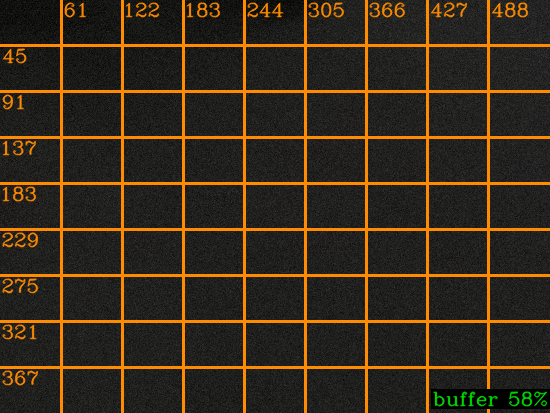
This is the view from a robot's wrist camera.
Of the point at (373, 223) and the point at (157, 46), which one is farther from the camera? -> point at (157, 46)
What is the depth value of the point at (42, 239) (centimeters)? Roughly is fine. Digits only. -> 24
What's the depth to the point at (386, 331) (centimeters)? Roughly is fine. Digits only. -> 22
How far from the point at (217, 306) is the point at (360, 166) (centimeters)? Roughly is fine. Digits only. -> 7
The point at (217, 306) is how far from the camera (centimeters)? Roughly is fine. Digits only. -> 23
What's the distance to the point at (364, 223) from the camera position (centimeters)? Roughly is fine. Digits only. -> 24
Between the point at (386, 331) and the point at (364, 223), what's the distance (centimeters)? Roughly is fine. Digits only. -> 4
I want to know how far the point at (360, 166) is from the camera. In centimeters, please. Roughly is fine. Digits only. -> 25
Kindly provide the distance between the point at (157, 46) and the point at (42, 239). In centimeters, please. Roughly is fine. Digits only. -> 10
